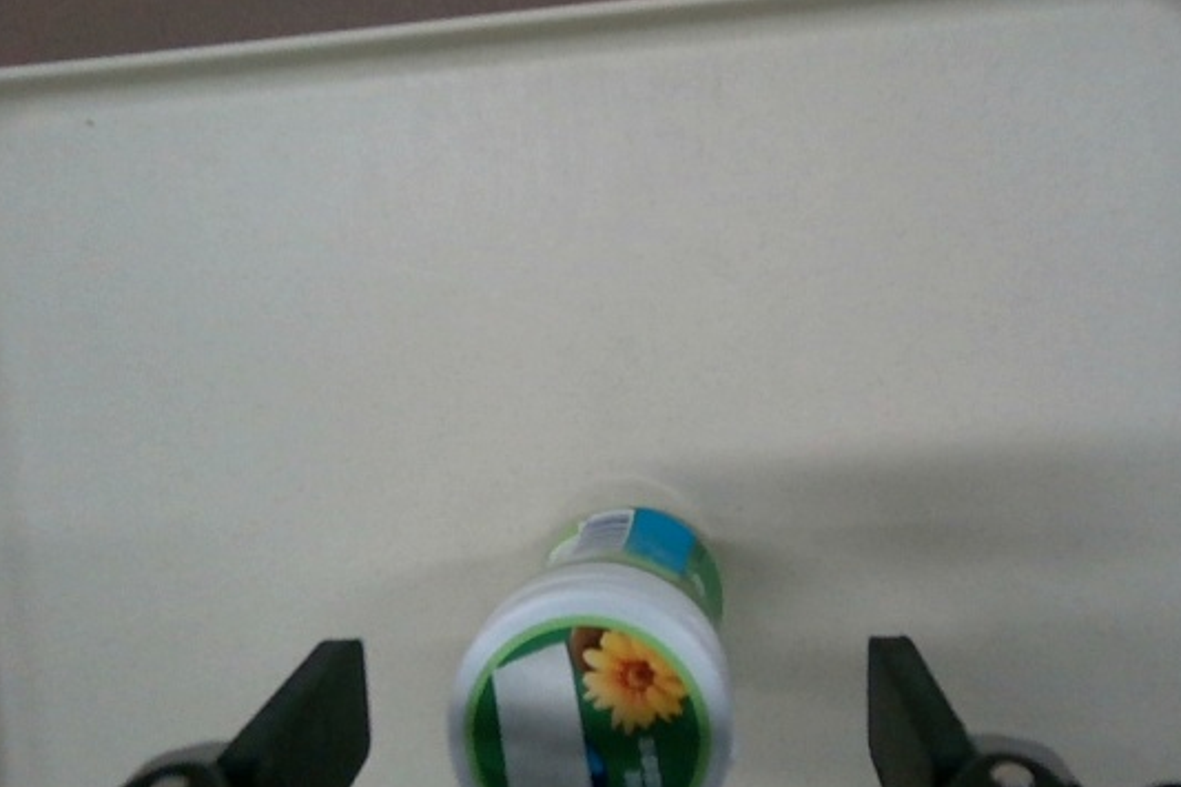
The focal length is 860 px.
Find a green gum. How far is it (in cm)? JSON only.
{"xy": [592, 714], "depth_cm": 15.5}
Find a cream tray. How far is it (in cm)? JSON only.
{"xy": [621, 262], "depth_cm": 23.9}
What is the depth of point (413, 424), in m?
0.243
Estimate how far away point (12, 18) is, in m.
0.246
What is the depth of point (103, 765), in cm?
24.9
